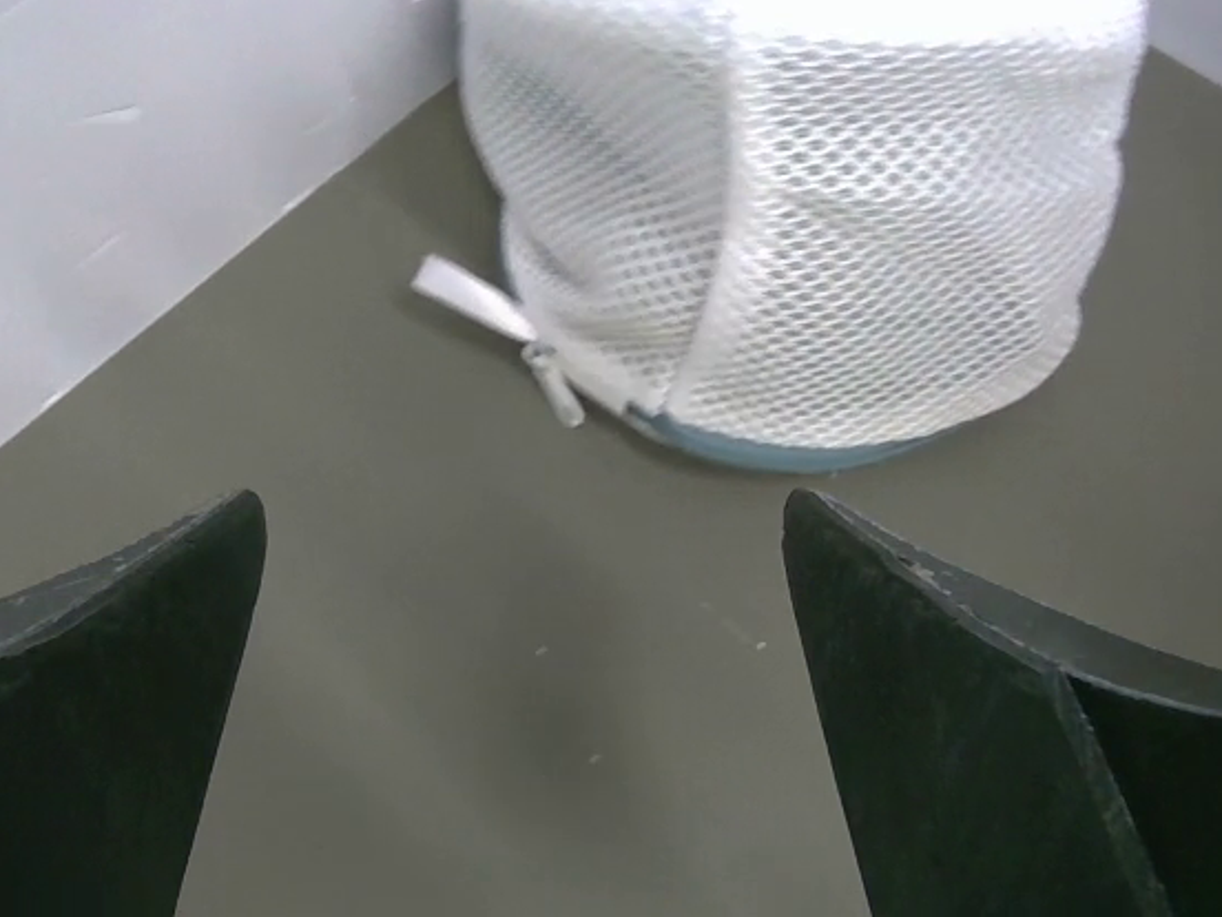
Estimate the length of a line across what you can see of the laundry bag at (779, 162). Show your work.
Physical span ~ 15.2 cm
Edge pixels: (485, 162), (1119, 162)
Span in pixels = 1119 - 485 = 634 px
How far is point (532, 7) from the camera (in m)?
0.19
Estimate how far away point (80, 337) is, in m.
0.24
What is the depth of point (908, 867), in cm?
10.0
